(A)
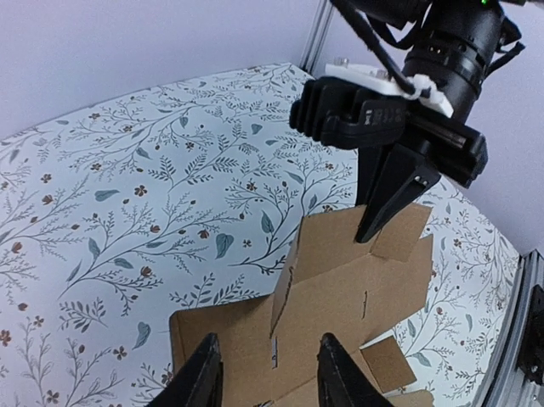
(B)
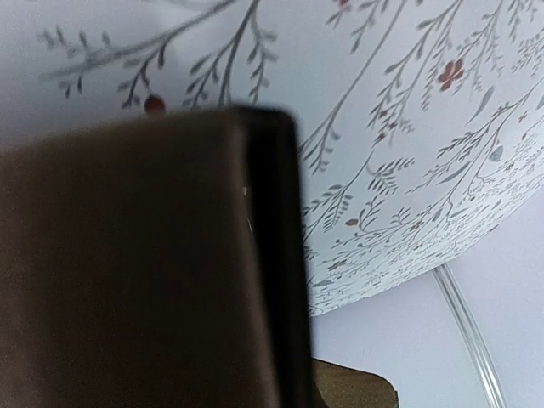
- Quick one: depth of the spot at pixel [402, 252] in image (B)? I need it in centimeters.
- Close to 29.3 cm.
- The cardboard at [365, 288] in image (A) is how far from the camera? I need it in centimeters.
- The cardboard at [365, 288] in image (A) sits about 22.9 cm away.
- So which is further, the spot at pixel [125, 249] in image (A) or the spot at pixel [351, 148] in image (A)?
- The spot at pixel [125, 249] in image (A) sits farther back.
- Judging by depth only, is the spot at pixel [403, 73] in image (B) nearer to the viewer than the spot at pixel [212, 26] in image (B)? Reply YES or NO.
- NO
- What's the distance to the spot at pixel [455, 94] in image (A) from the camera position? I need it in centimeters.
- Close to 14.6 cm.
